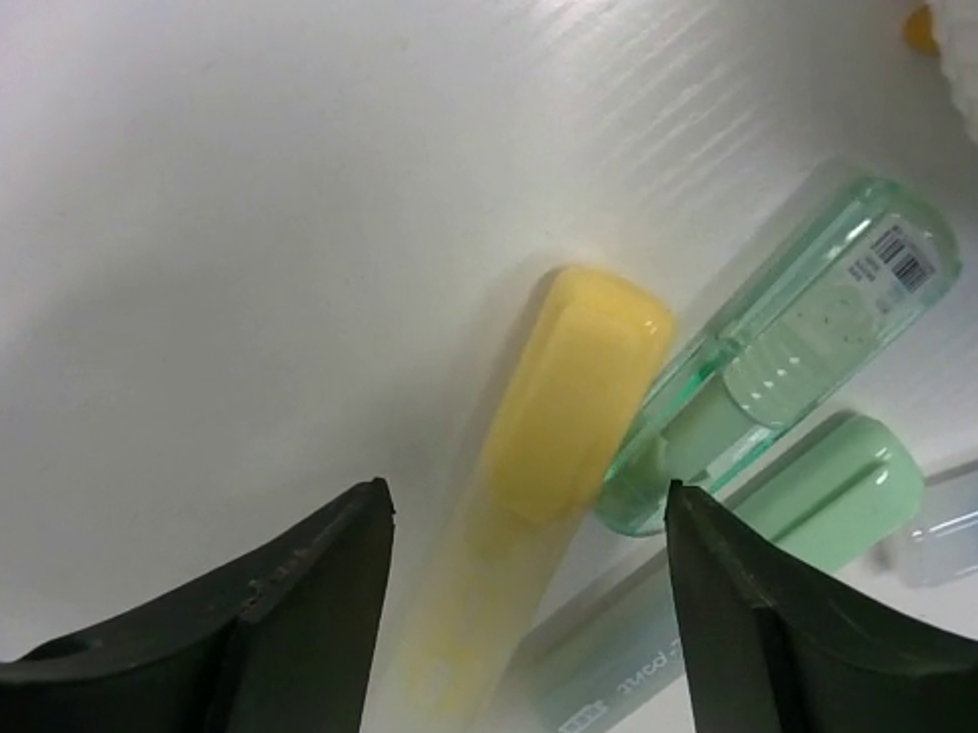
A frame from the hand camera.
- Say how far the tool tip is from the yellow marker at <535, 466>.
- around 0.007 metres
